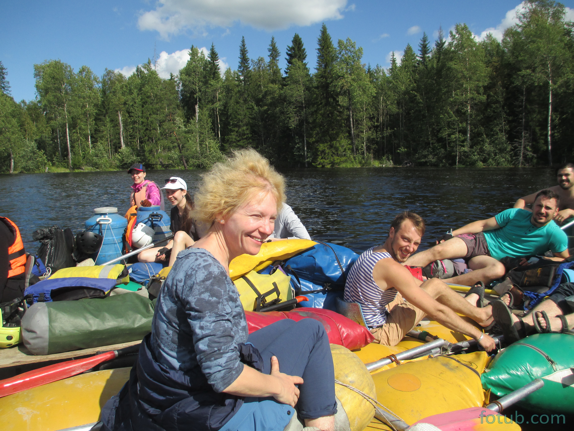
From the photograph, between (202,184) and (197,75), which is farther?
(197,75)

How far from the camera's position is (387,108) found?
150 ft

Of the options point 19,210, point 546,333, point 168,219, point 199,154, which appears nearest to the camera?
point 546,333

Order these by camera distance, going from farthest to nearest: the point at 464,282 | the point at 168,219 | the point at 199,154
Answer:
the point at 199,154 → the point at 168,219 → the point at 464,282

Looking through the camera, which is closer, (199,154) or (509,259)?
(509,259)

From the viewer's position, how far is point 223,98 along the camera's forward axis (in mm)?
48219

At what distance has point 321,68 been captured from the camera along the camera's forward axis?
39.4 meters

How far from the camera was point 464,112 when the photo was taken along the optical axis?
3544cm

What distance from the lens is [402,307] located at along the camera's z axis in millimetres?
3182

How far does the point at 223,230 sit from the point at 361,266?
5.58ft

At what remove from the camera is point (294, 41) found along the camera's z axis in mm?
49188

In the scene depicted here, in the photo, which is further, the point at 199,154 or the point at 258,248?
the point at 199,154

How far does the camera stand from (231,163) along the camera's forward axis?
1700mm

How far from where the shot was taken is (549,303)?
3227 mm

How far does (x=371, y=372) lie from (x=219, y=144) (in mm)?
46825

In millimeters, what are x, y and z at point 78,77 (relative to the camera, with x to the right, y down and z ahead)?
(-23645, -15676, 42531)

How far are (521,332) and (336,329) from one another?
5.13ft

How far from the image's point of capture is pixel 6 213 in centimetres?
1345

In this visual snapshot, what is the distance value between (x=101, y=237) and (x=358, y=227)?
686 cm

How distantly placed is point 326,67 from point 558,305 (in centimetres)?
3961

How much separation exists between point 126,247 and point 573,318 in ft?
18.1

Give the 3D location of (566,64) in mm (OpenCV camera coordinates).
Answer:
(21423, -11541, 28719)

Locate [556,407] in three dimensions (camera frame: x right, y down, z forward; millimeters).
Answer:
(1735, 1239, 2412)
